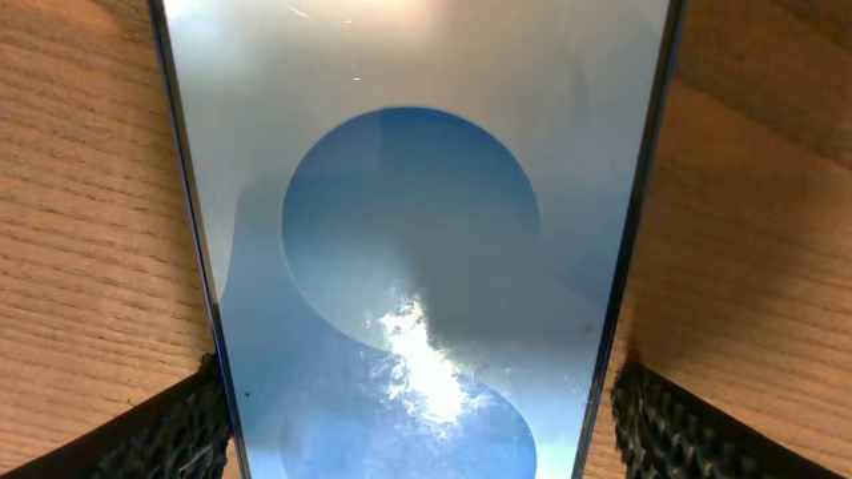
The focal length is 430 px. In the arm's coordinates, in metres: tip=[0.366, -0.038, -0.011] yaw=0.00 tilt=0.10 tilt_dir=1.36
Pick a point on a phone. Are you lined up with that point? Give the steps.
Phone: pixel (416, 135)
Where the gripper would land: (425, 393)
Error right in the picture ≈ -0.002 m
Error up in the picture ≈ 0.056 m
Picture right, in the arm's axes = (cos(yaw), sin(yaw)) = (cos(0.00), sin(0.00)) = (1.000, 0.000)
Picture up, in the arm's axes = (-sin(yaw), cos(yaw)) = (0.000, 1.000)
Move = error right * picture right + error up * picture up = -0.002 * (1.000, 0.000) + 0.056 * (0.000, 1.000) = (-0.002, 0.056) m
Target = tip + move = (0.366, -0.038) + (-0.002, 0.056) = (0.364, 0.018) m
Distance to move = sqrt((-0.002)^2 + 0.056^2) = 0.056 m
Lined up (within 0.02 m)? 0.056 >= 0.02, so no
